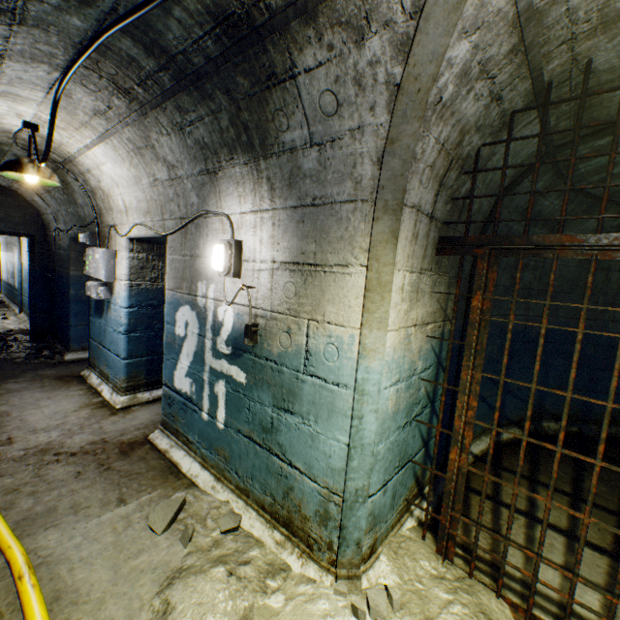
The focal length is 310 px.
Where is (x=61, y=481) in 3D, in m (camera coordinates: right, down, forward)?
(-2.05, 1.42, 2.56)

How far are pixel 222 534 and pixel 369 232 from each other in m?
2.24

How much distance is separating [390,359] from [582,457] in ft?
3.43

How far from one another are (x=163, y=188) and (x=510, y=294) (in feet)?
12.8

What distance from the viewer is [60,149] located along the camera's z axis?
11.3 ft

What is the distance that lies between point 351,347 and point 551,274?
1.11m

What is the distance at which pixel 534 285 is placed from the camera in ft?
12.7

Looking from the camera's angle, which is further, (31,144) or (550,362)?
(550,362)

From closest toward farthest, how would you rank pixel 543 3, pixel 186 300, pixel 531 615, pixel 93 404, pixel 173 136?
pixel 543 3
pixel 531 615
pixel 173 136
pixel 186 300
pixel 93 404

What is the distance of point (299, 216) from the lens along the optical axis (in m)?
1.88

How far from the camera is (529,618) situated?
5.70 feet

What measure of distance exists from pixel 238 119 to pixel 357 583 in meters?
2.82

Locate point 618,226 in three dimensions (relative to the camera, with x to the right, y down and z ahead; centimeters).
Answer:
(379, -103, 381)

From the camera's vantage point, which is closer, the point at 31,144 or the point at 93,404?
the point at 31,144

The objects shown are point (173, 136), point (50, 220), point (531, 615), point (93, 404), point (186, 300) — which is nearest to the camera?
point (531, 615)

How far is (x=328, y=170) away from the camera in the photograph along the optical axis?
1686 millimetres

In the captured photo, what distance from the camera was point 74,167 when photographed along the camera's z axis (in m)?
3.75

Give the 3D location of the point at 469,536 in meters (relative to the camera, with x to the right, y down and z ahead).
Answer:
(1.21, 1.72, 2.36)

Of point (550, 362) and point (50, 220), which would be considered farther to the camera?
point (50, 220)

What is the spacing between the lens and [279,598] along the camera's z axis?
1.70 meters

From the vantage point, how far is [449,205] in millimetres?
2008

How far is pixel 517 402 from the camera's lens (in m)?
4.07

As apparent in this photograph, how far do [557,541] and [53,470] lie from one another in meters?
4.15
